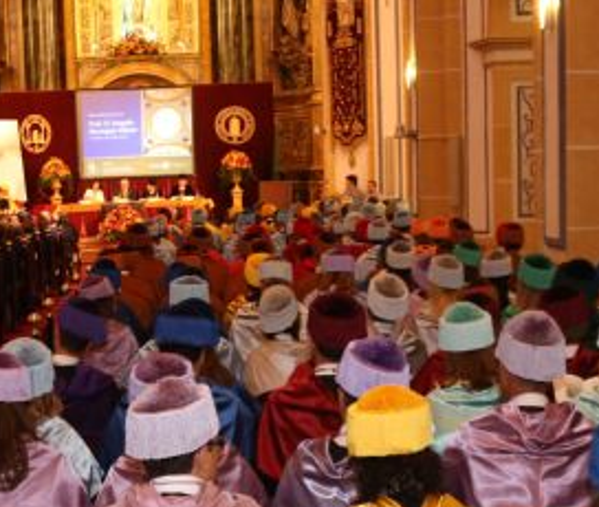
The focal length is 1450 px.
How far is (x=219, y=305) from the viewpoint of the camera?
40.8 feet

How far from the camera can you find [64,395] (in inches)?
315

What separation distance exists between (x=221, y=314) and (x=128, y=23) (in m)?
25.7

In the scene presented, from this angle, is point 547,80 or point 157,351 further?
point 547,80

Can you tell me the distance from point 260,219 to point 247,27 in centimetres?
1196

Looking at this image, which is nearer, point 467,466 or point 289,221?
point 467,466

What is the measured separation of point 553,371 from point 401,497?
1.81 metres

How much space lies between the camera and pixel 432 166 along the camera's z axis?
2017 centimetres

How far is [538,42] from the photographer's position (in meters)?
13.1

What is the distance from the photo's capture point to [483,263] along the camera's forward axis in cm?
1227

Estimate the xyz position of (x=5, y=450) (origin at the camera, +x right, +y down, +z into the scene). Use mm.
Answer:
(-1123, 755, 5572)

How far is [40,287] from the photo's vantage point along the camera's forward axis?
23.9 meters

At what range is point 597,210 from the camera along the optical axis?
40.3 ft

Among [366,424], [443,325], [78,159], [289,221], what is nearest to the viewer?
[366,424]

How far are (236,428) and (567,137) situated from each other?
19.0 ft

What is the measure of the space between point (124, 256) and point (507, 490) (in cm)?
1024

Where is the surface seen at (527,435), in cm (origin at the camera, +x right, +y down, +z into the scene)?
(89, 71, 560)

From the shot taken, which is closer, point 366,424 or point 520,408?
point 366,424

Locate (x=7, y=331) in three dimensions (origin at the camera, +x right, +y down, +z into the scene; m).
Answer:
(-3.96, 1.07, 19.92)

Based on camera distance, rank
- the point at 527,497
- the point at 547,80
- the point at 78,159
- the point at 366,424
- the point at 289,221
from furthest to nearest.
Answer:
1. the point at 78,159
2. the point at 289,221
3. the point at 547,80
4. the point at 527,497
5. the point at 366,424

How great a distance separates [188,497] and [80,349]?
416cm

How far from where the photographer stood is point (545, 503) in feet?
18.0

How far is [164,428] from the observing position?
467 centimetres
